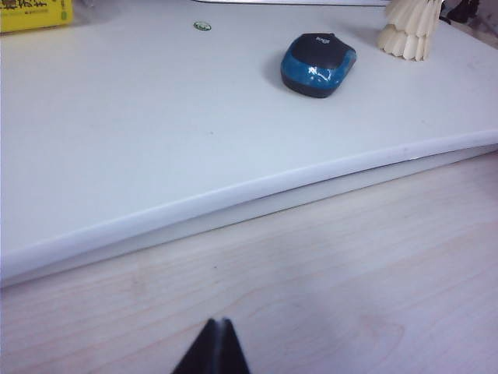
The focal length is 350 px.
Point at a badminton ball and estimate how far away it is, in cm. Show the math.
Pixel: (411, 29)
Opposite edges: (385, 20), (432, 32)
Apparent size = sqrt((432 - 385)**2 + (32 - 20)**2) = 49 px
True size ~ 5.1 cm
Depth = focal length * true size / apparent size = 350 * 5.1 / 49 = 36.4 cm
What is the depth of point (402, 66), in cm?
38.0
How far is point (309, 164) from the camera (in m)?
0.24
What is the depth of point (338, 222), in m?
0.28
